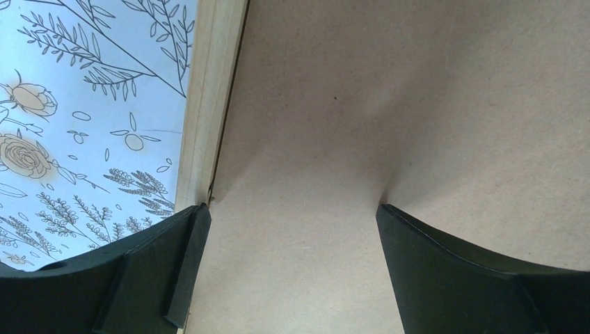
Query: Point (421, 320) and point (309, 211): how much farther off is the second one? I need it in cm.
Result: Looks like 6.0 cm.
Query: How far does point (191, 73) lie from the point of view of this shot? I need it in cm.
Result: Point (191, 73) sits about 12.5 cm away.
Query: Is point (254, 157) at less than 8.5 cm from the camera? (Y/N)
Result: N
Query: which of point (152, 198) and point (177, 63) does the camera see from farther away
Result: I'd go with point (152, 198).
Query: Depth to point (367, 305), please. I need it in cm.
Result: It's about 19.8 cm away.
